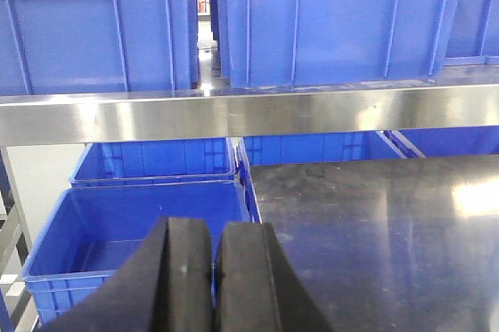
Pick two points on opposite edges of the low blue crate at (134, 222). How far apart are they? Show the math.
Actual size ≈ 49.3 cm
Endpoints: (22, 270), (230, 182)
Size in pixels = √((230 - 22)² + (270 - 182)²) = 226 px
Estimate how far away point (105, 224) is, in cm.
108.6
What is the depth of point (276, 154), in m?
1.295
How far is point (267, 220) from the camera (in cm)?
49.8
